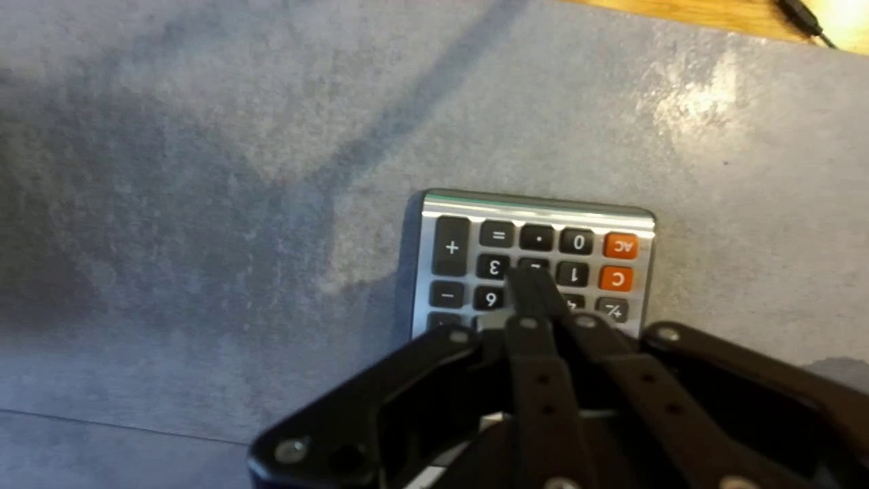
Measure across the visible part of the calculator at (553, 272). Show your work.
Real size ≈ 10.1 cm
Endpoints: (417, 261), (648, 281)
Apparent size = sqrt((648 - 417)^2 + (281 - 261)^2) = 232 px
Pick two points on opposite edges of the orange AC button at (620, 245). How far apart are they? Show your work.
Real size ≈ 1.4 cm
Endpoints: (605, 244), (638, 247)
Apparent size = sqrt((638 - 605)^2 + (247 - 244)^2) = 33 px
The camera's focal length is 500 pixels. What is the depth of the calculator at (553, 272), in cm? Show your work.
Distance = focal length * real size / apparent size = 500 * 10.1 / 232 = 21.8 cm
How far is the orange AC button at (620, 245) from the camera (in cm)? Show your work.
Distance = focal length * real size / apparent size = 500 * 1.4 / 33 = 21.2 cm
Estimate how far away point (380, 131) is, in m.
0.22
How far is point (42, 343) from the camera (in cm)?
23.3
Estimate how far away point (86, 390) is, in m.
0.24
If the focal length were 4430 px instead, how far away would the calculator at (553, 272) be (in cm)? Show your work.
Distance = focal length * real size / apparent size = 4430 * 10.1 / 232 = 192.9 cm
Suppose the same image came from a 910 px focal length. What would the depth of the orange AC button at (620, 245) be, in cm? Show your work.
Distance = focal length * real size / apparent size = 910 * 1.4 / 33 = 38.6 cm
